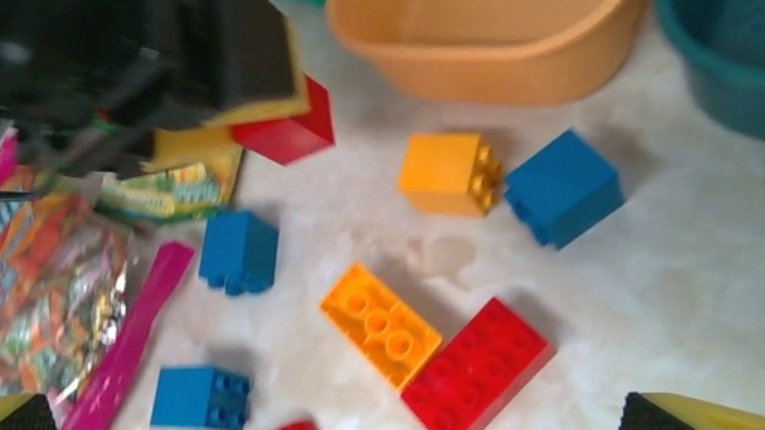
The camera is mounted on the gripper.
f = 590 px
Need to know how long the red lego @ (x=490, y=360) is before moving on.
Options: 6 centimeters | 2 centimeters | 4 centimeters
6 centimeters
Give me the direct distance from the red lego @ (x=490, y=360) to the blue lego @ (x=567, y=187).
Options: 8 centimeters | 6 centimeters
8 centimeters
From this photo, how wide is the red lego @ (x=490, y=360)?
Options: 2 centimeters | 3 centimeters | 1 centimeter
3 centimeters
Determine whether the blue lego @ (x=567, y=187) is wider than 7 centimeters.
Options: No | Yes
No
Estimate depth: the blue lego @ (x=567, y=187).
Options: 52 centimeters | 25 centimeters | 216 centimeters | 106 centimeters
25 centimeters
